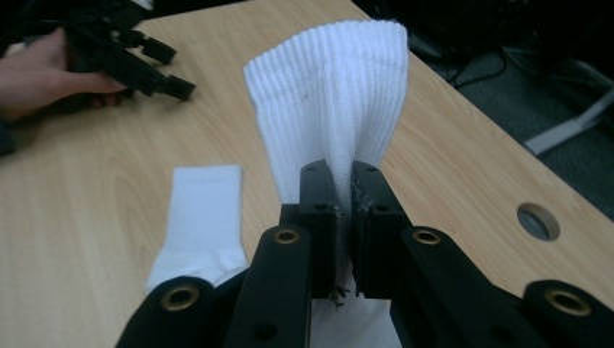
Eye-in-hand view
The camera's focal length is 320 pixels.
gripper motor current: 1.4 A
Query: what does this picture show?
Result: a black gripper is pinching a white ribbed sock above a light wooden table, with another white sock lying nearby.
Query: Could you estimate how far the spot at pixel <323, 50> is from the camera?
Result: Roughly 11.7 centimeters from the viewpoint.
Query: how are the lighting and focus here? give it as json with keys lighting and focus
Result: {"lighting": "dim indoor light, with dark areas beyond the table", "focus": "a bit soft overall, but the held sock is clear enough to see its ribbing"}
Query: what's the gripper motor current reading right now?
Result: the gripper motor current reads 1.4 A.
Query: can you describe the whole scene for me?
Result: a black two-jawed gripper in the foreground holds a white sock by its ribbed part over a wood-grain table, and a second white sock lies flat to the left. at the upper left a person's hand is holding another black device. past the table's right edge there's a dark floor with some cables, and the tabletop has a round hole near that edge.
